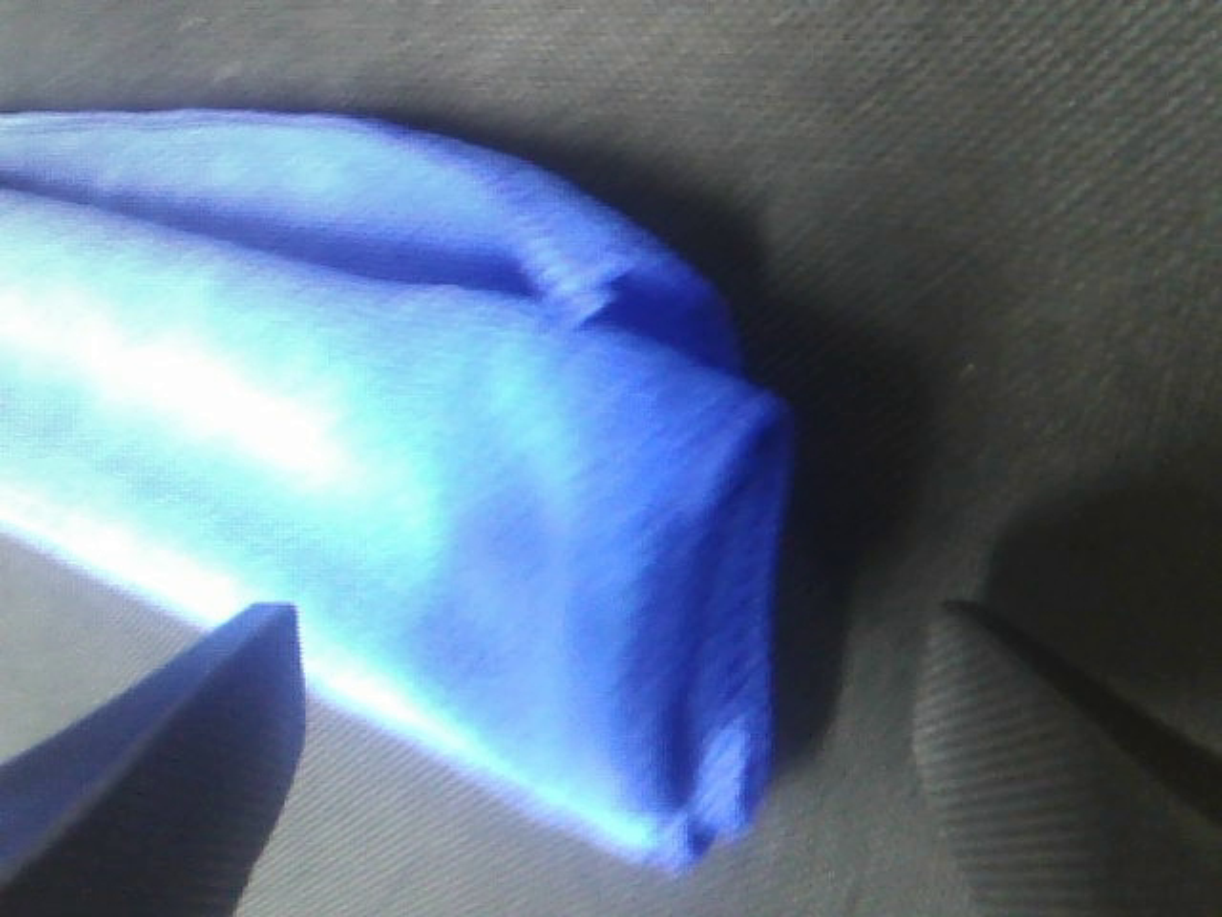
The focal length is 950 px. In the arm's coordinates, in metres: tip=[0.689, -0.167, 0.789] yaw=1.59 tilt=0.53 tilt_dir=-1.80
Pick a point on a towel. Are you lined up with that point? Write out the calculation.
Towel: pixel (350, 371)
Going straight down, the gripper lands at: (612, 674)
Error right in the image: about -0.042 m
Error up in the image: about 0.034 m
Image right, in the arm's axes = (cos(yaw), sin(yaw)) = (cos(1.59), sin(1.59)) = (-0.019, 1.000)
Image up, in the arm's axes = (-sin(yaw), cos(yaw)) = (-1.000, -0.019)
Move = error right * image right + error up * image up = -0.042 * (-0.019, 1.000) + 0.034 * (-1.000, -0.019) = (-0.033, -0.043) m
New position = tip + move = (0.689, -0.167) + (-0.033, -0.043) = (0.656, -0.210) m
Length of the move = sqrt((-0.033)^2 + (-0.043)^2) = 0.054 m
Lined up (within 0.02 m)? 0.054 >= 0.02, so no
